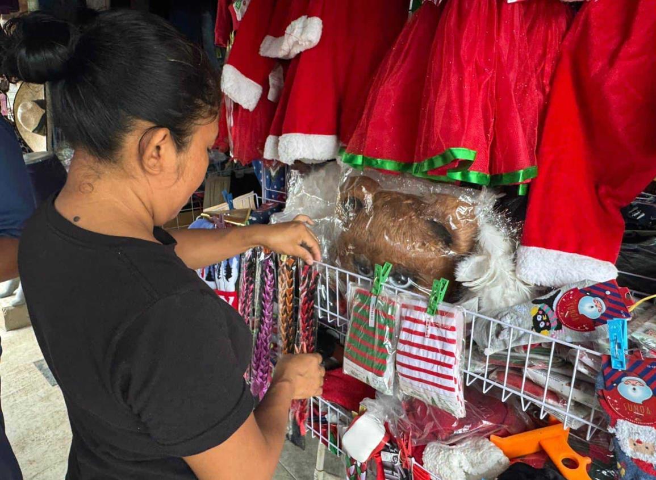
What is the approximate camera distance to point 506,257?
2.66ft

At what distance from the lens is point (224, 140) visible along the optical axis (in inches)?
67.4

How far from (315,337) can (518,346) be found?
21.7 inches

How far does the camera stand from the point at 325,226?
117 centimetres

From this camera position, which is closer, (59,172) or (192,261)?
(192,261)

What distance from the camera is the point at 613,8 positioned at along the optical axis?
2.35 ft

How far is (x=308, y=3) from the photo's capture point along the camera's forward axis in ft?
3.66

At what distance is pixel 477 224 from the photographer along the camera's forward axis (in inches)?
33.0

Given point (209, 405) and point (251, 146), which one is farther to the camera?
point (251, 146)

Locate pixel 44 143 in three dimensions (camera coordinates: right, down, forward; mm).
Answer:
(-1989, -678, 3100)

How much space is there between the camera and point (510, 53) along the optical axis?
79cm

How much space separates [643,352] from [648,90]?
0.40m

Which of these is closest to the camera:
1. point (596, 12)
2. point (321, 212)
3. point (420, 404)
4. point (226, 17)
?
point (596, 12)

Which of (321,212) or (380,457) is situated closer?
(380,457)

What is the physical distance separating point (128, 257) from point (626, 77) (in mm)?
782

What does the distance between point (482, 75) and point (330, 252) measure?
533 mm

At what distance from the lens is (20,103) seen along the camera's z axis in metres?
3.08

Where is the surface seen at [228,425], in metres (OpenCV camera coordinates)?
(-0.12, 0.22, 0.52)

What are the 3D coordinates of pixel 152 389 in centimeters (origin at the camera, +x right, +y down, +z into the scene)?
(-20, 17, 49)

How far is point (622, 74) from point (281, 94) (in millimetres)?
856

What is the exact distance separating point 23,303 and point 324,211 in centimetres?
239

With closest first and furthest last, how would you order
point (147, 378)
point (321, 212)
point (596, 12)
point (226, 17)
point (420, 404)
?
point (147, 378) → point (596, 12) → point (420, 404) → point (321, 212) → point (226, 17)

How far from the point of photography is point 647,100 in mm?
685
